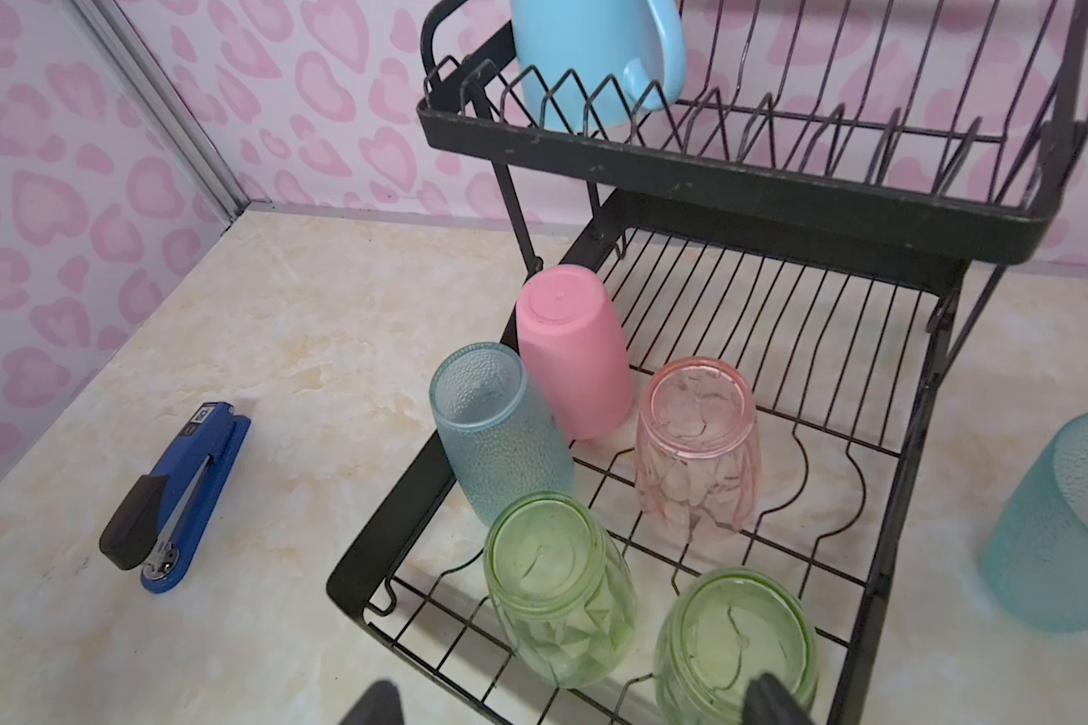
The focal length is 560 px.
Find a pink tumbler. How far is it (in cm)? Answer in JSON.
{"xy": [568, 328], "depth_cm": 33.9}
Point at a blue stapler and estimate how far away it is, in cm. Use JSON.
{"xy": [151, 536], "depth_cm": 42.3}
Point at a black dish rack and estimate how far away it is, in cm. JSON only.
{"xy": [801, 213], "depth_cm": 20.1}
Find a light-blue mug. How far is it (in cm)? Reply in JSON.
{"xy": [596, 16], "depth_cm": 27.2}
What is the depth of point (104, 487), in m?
0.513
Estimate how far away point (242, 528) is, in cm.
46.1
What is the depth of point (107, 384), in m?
0.596
